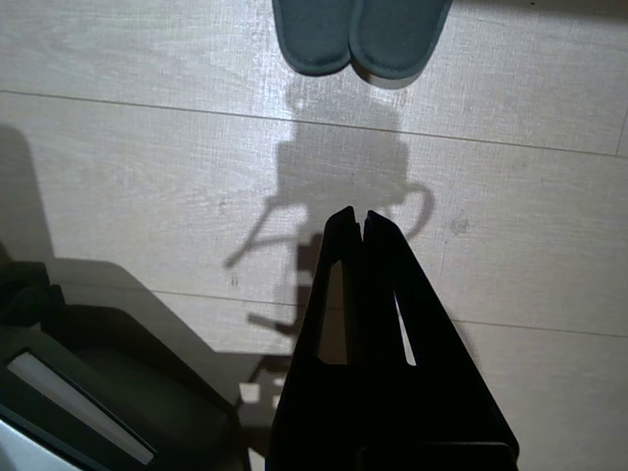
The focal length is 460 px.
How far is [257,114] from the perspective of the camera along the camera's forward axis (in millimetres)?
457

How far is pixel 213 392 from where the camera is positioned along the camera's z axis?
536 millimetres

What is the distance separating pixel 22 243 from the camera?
498 millimetres

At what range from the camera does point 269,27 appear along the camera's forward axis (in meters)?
0.44

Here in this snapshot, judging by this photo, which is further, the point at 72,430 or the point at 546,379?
the point at 546,379

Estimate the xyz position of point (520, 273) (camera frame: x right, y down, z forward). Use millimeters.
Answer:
(223, 41, 486)

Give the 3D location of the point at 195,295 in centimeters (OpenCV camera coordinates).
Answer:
(-13.0, 6.6, 50.6)

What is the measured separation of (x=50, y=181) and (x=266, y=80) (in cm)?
24.8

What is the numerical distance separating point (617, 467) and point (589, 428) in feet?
0.23

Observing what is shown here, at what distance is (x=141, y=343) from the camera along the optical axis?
52.3 centimetres

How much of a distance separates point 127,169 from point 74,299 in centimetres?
16.3

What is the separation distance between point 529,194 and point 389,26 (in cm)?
21.9

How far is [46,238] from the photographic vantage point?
496 millimetres

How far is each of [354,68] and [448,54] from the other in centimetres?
9.1

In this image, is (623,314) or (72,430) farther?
(623,314)

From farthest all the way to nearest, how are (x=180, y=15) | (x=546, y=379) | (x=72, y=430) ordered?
(x=546, y=379) → (x=180, y=15) → (x=72, y=430)

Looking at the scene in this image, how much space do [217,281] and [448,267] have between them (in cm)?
25.1

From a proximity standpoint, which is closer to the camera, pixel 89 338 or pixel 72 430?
pixel 72 430

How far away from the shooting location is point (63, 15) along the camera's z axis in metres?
0.44

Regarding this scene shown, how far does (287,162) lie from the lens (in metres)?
0.47

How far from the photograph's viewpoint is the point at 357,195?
47.1 cm

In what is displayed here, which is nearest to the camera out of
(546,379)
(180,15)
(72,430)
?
(72,430)

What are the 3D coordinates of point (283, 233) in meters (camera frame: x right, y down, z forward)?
(-0.031, -0.002, 0.485)
